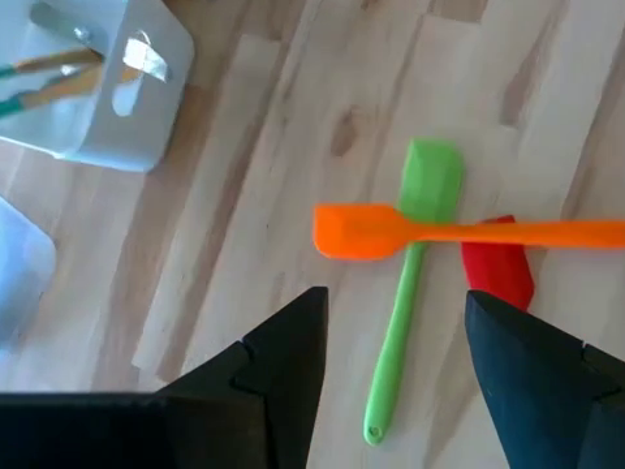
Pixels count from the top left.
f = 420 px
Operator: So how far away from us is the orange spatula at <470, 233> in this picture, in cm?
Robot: ~25.8 centimeters
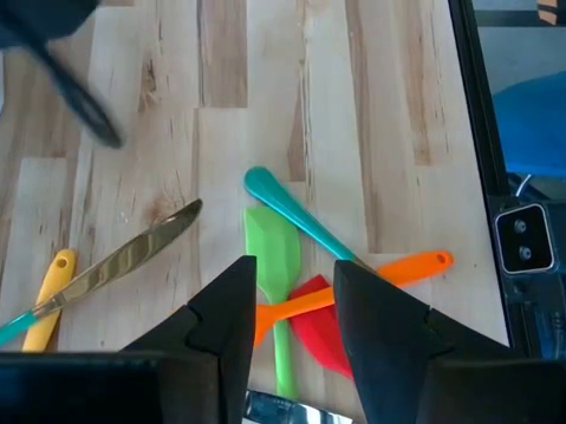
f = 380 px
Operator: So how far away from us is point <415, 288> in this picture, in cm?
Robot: ~28.2 centimeters
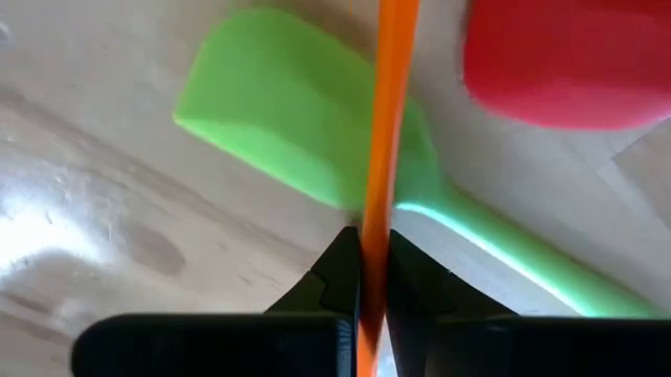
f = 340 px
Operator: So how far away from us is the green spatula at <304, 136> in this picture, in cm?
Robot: ~7.8 centimeters
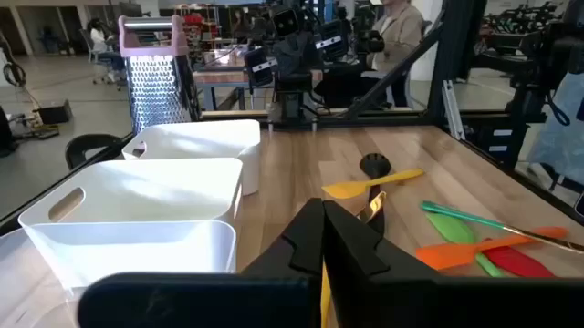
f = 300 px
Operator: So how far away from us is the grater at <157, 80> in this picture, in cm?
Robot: ~59.0 centimeters
